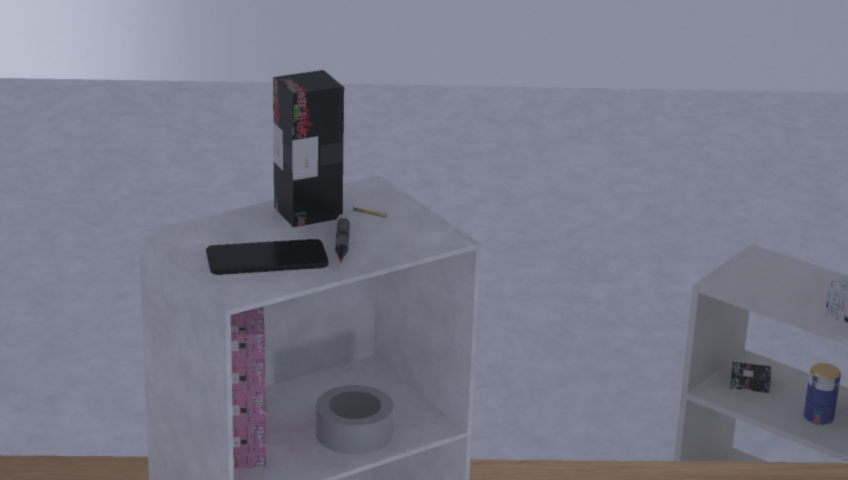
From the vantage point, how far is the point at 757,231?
6.038 metres

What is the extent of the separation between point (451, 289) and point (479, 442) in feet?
7.533

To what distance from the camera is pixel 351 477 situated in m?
2.891

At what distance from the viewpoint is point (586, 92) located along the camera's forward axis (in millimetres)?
7130

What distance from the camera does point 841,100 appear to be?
7.137 metres

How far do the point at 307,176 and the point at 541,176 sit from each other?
12.920ft

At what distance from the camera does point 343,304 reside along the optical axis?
2.741 m

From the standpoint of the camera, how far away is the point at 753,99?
23.351 ft

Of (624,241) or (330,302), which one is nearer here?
(330,302)

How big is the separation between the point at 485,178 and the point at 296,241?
3.921m

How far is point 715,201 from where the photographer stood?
6243mm

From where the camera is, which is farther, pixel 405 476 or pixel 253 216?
pixel 405 476

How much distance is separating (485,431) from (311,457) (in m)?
2.348

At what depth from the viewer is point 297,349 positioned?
2725mm

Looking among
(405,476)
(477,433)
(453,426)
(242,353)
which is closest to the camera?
(242,353)

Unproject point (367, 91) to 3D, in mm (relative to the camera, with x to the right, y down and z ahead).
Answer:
(-221, -580, 7067)

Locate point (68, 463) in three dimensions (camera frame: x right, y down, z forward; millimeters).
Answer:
(-605, 380, 3076)
